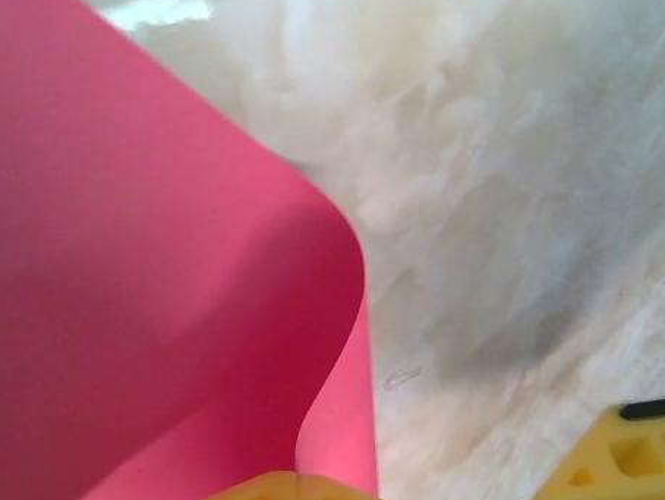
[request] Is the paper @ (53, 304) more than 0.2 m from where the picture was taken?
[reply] No
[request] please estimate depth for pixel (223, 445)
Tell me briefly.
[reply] The range from the camera to pixel (223, 445) is 0.104 m.
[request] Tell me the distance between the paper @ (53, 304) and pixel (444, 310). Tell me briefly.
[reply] The distance separating the paper @ (53, 304) and pixel (444, 310) is roughly 0.103 m.
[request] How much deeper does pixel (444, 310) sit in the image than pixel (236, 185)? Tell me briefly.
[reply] Depth-wise, pixel (444, 310) exceeds pixel (236, 185) by 0.061 m.
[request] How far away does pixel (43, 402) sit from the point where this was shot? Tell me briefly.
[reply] The range from the camera to pixel (43, 402) is 0.079 m.
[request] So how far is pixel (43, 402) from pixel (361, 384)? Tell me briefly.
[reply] distance from pixel (43, 402) to pixel (361, 384) is roughly 0.075 m
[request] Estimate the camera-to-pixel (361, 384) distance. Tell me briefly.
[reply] The distance between the lens and pixel (361, 384) is 0.135 m.
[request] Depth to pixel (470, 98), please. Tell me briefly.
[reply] Looking through the camera, pixel (470, 98) is about 0.131 m away.
